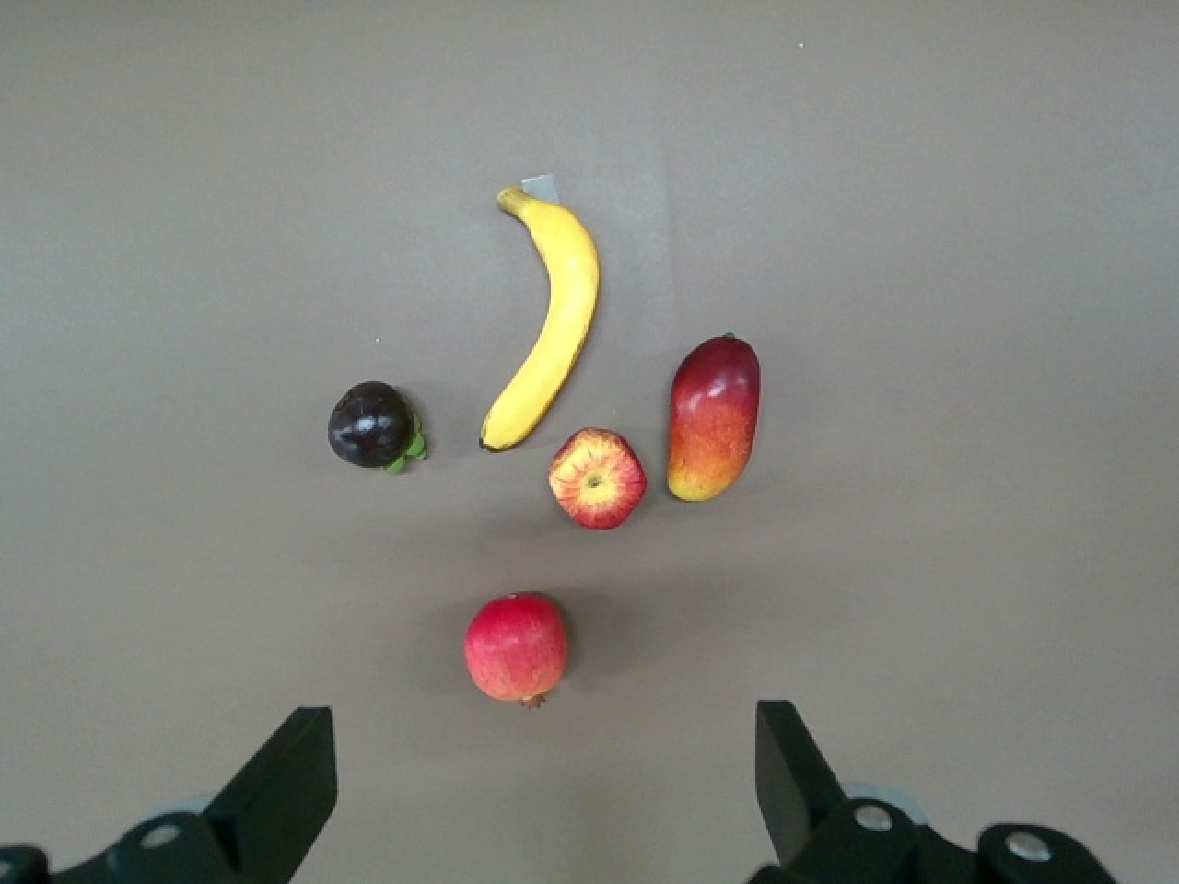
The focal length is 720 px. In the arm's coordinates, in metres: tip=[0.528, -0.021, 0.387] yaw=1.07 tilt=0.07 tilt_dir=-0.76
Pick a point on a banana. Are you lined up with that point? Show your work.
Banana: pixel (549, 323)
Where the gripper would land: (589, 464)
Error right in the image: about -0.027 m
Error up in the image: about 0.097 m
Image right, in the arm's axes = (cos(yaw), sin(yaw)) = (cos(1.07), sin(1.07)) = (0.480, 0.877)
Image up, in the arm's axes = (-sin(yaw), cos(yaw)) = (-0.877, 0.480)
Move = error right * image right + error up * image up = -0.027 * (0.480, 0.877) + 0.097 * (-0.877, 0.480) = (-0.098, 0.023) m
Target = tip + move = (0.528, -0.021) + (-0.098, 0.023) = (0.430, 0.002) m
Length of the move = sqrt((-0.098)^2 + 0.023^2) = 0.101 m
Lined up (within 0.02 m)? 0.101 >= 0.02, so no
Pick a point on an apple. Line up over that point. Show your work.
Apple: pixel (597, 479)
Where the gripper would land: (589, 464)
Error right in the image: about 0.005 m
Error up in the image: about -0.011 m
Image right, in the arm's axes = (cos(yaw), sin(yaw)) = (cos(1.07), sin(1.07)) = (0.480, 0.877)
Image up, in the arm's axes = (-sin(yaw), cos(yaw)) = (-0.877, 0.480)
Move = error right * image right + error up * image up = 0.005 * (0.480, 0.877) + (-0.011) * (-0.877, 0.480) = (0.012, -0.001) m
Target = tip + move = (0.528, -0.021) + (0.012, -0.001) = (0.540, -0.022) m
Length of the move = sqrt(0.012^2 + (-0.001)^2) = 0.012 m
Lined up already (within 0.02 m)? 0.012 < 0.02, so yes
